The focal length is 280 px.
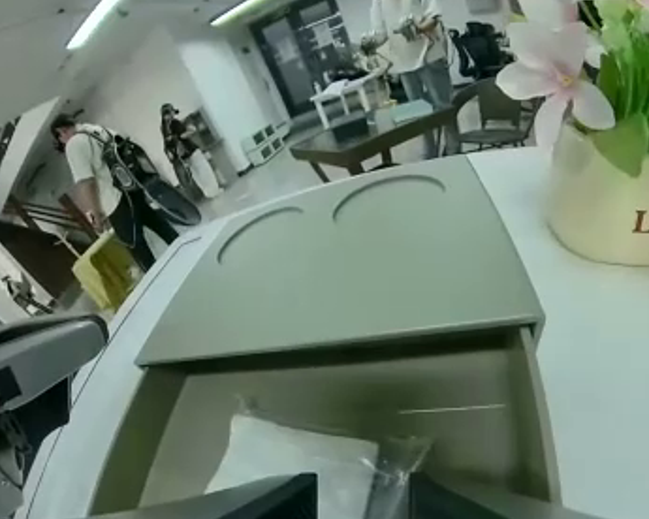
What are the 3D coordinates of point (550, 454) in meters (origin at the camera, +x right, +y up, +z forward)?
(0.072, -0.058, 0.059)

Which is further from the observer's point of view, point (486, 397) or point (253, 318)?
point (253, 318)

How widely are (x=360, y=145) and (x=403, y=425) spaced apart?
1.138 meters

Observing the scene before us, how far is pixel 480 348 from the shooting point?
13.0 cm

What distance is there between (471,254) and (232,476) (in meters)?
0.168

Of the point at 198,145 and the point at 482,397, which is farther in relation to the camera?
the point at 198,145

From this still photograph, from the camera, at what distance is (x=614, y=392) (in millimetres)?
87

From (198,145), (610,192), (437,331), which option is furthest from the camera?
(198,145)

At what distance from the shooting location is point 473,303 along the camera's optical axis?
0.341ft

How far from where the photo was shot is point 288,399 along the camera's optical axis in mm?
151

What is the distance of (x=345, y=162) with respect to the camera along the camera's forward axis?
3.818 feet

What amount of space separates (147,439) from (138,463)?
1.8cm

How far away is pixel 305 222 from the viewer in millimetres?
227

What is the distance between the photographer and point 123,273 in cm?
233.0

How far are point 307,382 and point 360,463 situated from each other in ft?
0.197

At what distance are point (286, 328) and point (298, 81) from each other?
22.018ft

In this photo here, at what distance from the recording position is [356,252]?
0.166 m

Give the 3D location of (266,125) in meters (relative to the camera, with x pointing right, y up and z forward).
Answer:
(-1.091, 2.517, 5.376)

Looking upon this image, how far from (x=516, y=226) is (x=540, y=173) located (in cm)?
11.1

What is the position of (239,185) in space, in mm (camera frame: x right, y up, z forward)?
(-1316, 1183, 4575)

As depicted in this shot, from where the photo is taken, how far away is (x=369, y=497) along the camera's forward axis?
0.299 ft

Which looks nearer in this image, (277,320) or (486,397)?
(486,397)

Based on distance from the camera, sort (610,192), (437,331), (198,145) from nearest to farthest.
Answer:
(437,331), (610,192), (198,145)
